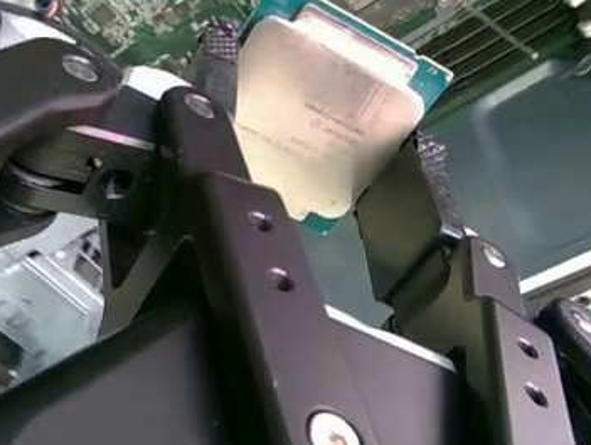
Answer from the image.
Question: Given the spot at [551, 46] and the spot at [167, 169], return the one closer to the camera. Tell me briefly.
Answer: the spot at [167, 169]

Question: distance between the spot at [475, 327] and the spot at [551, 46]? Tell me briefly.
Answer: Roughly 12.0 in.

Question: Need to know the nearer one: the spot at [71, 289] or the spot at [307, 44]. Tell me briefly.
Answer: Looks like the spot at [307, 44].

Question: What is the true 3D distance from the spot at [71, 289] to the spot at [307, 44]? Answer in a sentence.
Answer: It's about 11.1 in.

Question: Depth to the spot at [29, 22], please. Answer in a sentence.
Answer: Its depth is about 14.6 in.

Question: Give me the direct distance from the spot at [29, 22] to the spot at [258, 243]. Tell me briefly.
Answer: 13.6 in or so.

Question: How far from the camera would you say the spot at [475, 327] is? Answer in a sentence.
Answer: The camera is 4.0 in from the spot at [475, 327].

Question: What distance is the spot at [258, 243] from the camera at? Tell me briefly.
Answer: Somewhere near 3.2 in.

